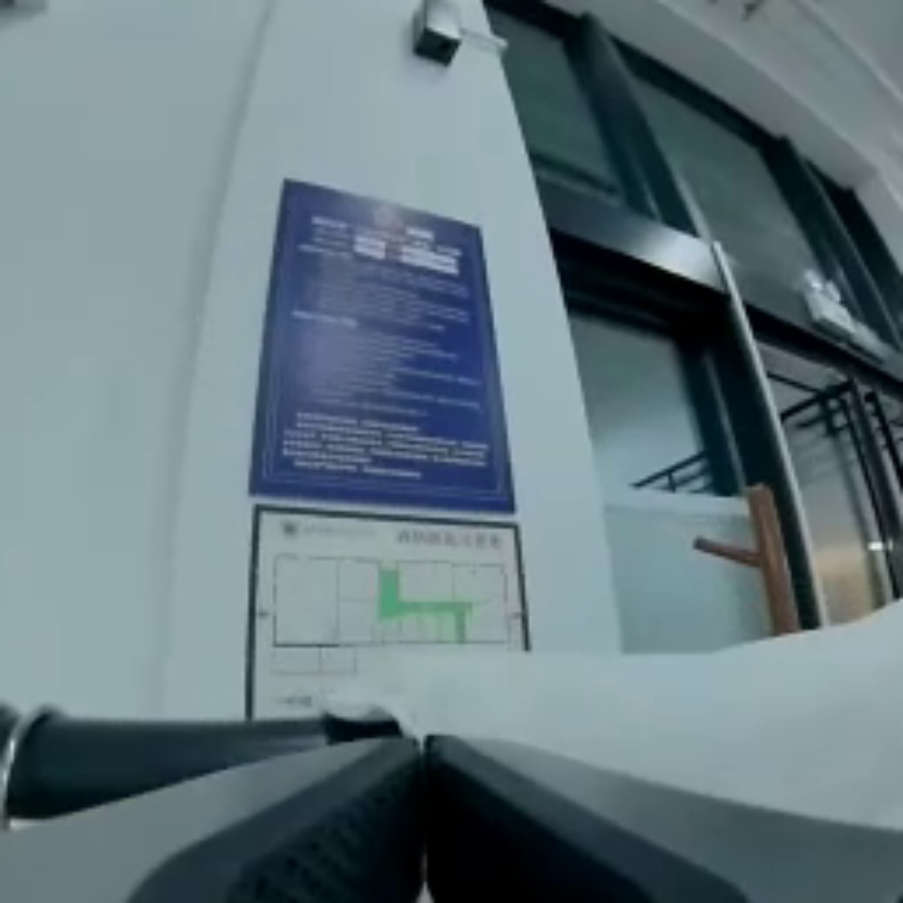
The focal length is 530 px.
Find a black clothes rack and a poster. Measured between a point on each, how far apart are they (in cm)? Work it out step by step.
Black clothes rack: at (68, 768), depth ≈ 9.5 cm
Poster: at (379, 376), depth ≈ 60.5 cm
Difference in the image plane ≈ 18.6 cm
Depth difference = 60.5 - 9.5 = 51.0 cm
Straight-line distance = √(difference in the image plane² + depth difference²) = √(18.6² + 51.0²) = 54.3 cm
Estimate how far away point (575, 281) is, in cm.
140.7
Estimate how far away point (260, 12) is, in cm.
81.2
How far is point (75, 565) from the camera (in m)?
0.43
